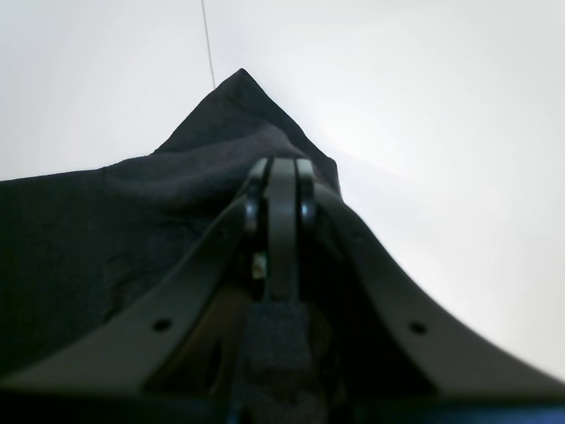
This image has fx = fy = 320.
When you look at this picture and think about how far things are from the camera, which would you say is nearer, the table located at (x=441, y=117) or point (x=153, y=306)?
point (x=153, y=306)
Depth check: is point (x=174, y=328) in front of point (x=118, y=23) from the camera's point of view? (yes/no)
yes
If I'm looking through this camera, how far away is point (x=525, y=350)? I need it in mm.
203 millimeters
